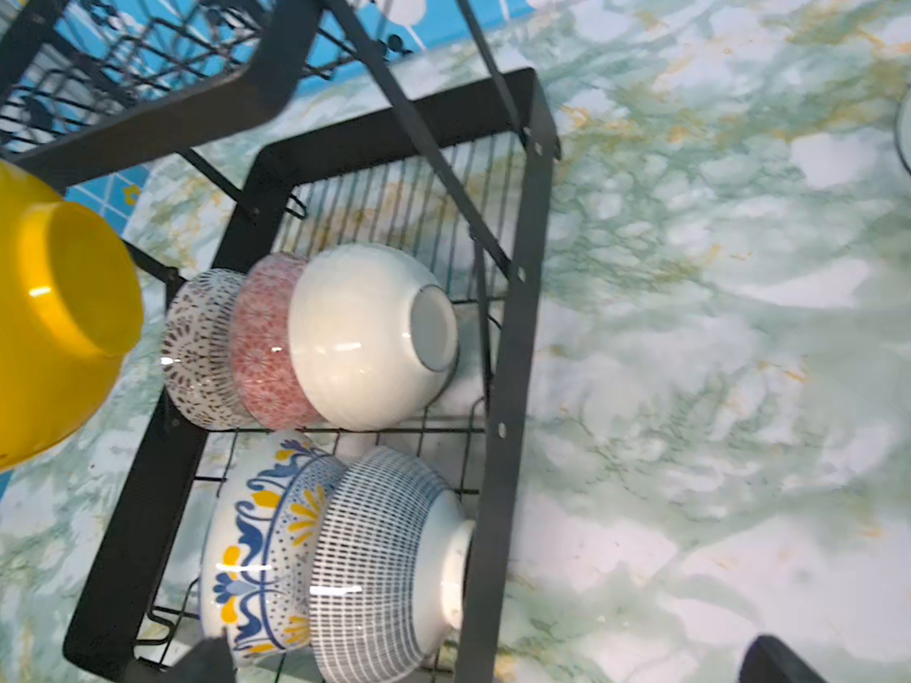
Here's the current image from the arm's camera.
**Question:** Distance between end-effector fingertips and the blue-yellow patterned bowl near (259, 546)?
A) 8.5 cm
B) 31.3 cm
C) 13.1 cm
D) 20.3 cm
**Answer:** D

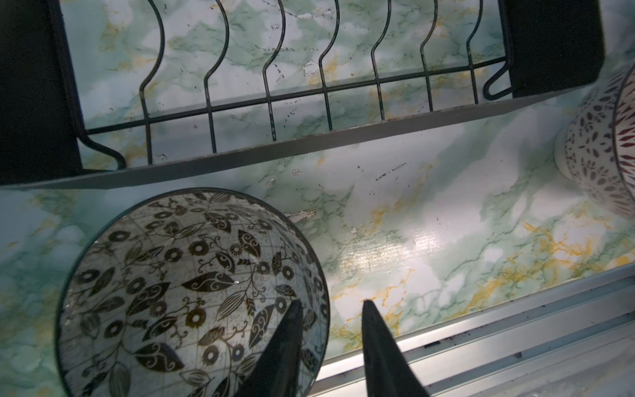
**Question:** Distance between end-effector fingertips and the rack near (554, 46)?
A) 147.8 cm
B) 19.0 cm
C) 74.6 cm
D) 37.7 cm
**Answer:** B

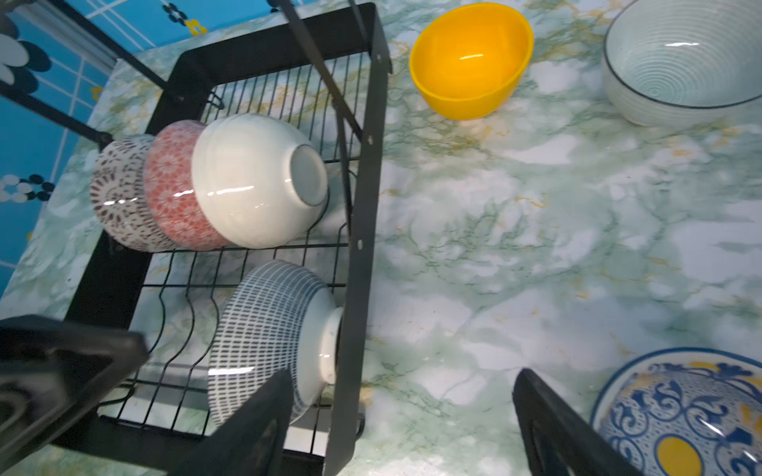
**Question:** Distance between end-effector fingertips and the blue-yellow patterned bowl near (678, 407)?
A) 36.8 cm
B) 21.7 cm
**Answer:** B

